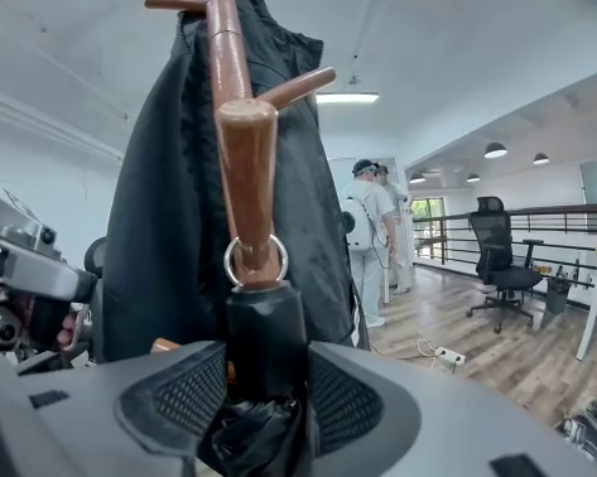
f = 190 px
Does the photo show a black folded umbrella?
yep
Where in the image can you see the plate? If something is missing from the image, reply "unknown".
unknown
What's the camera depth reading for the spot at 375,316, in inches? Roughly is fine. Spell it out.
seventy-five inches
